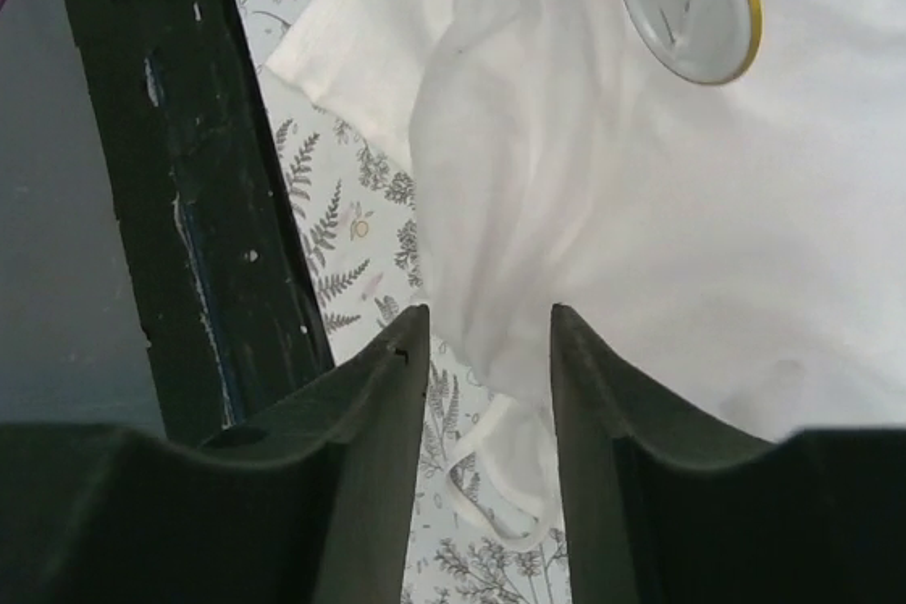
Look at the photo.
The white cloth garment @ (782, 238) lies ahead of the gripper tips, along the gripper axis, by 6.7 centimetres.
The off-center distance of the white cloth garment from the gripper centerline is 10.6 centimetres right.
